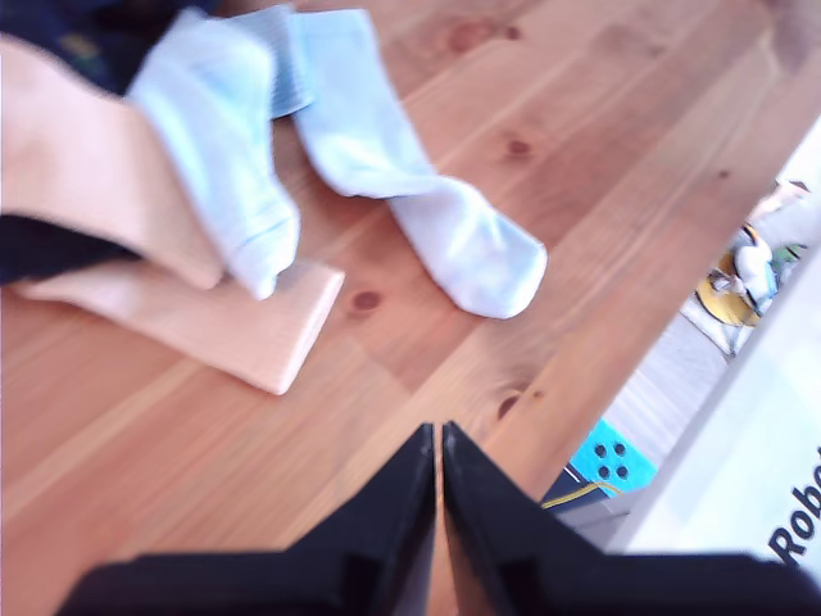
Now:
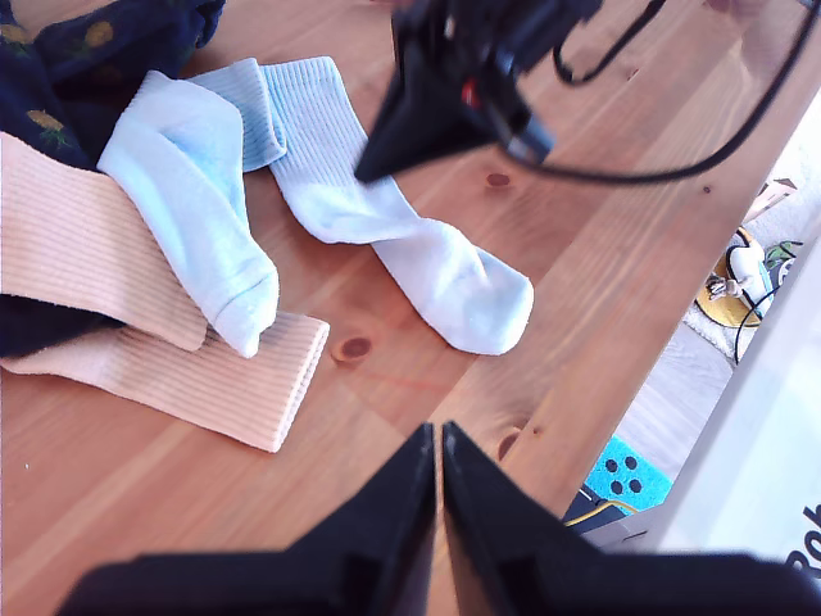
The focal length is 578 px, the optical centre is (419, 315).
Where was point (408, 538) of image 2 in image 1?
on the gripper
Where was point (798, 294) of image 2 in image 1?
[802, 289]
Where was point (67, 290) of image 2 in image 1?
[88, 216]
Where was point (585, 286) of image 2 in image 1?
[596, 260]
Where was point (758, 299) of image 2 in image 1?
[761, 299]
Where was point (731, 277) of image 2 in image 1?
[736, 275]
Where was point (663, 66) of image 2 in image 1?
[692, 48]
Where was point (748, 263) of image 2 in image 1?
[754, 262]
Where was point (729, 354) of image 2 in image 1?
[726, 351]
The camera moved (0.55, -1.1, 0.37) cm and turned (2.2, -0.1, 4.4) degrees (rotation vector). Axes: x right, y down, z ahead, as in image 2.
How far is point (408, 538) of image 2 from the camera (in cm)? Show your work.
Same point in image 1: it moves with the camera, so can't triangulate
Estimated depth ≈ 9.1 cm
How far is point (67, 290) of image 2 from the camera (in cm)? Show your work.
Same point in image 1: (88, 216)
Lens distortion: small
Corrected for the turn = (88, 216) rotated by (-2.2, 0.1, -4.4) degrees = (85, 264)
Shift in y = 264 - 290 = -26 px
Pixels from centre = 264 - 315 = -51 px
Depth = (focal length * move down - pixels from centre * move ahead) / shift = (578 * (-1.1) - (-51) * 0.37) / (-26) = (-635.8 - (-18.87)) / (-26) = -616.93 / (-26) = 23.7 cm
